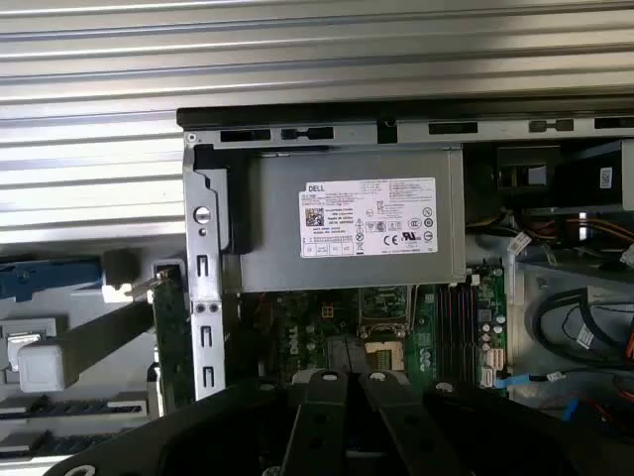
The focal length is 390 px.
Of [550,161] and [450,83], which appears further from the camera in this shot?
[450,83]

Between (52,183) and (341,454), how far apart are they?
1.342 feet

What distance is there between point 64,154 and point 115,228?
0.086m

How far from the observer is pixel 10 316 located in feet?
1.213

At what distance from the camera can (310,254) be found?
22.3 centimetres

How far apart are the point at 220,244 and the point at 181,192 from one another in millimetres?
191

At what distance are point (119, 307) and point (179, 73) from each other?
0.757 feet

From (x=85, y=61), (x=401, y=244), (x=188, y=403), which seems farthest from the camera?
(x=85, y=61)

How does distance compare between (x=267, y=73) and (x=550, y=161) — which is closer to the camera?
(x=550, y=161)

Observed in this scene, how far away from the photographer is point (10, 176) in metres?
0.375

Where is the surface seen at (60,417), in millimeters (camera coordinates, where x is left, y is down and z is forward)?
(240, 163, 361)

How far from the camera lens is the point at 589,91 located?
1.216ft

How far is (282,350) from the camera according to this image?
0.370 meters

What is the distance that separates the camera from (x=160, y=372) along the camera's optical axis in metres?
0.302

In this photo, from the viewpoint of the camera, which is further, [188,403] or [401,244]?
[188,403]

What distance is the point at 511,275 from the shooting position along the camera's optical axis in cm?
37.5

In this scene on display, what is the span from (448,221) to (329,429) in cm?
16.4

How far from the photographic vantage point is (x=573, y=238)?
35.4 centimetres

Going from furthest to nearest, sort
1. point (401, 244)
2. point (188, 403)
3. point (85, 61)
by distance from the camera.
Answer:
1. point (85, 61)
2. point (188, 403)
3. point (401, 244)

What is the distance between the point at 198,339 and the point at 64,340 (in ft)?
0.355

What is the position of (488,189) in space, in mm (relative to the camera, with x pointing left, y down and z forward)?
(-163, -50, 371)

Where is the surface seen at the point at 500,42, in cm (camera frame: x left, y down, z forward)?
(-17.5, -19.1, 37.0)

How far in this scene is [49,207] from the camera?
376mm
